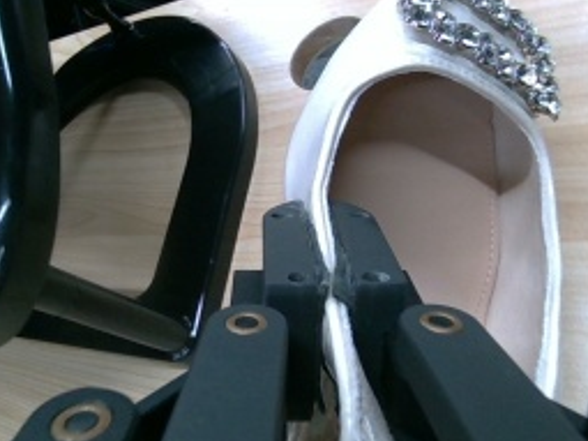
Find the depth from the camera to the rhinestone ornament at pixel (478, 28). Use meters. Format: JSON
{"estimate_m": 0.133}

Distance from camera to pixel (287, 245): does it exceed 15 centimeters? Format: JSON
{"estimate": false}

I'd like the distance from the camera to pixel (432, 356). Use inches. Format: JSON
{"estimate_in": 2.6}

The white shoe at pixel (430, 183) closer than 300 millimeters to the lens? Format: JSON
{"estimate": true}

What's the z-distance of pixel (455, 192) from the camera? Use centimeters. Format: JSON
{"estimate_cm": 16.2}

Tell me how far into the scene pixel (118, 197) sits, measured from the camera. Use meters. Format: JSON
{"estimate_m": 0.316}

